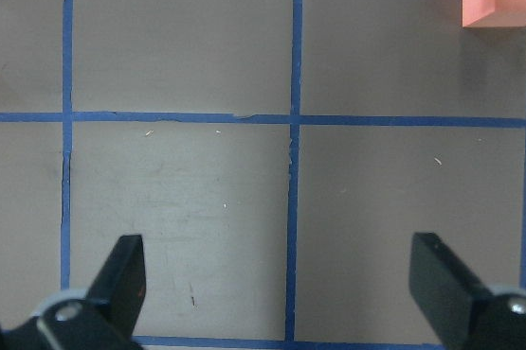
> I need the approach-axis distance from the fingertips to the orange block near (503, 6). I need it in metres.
About 0.260 m.
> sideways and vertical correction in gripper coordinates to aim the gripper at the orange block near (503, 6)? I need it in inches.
The gripper should go 8.3 in right and 4.1 in up.
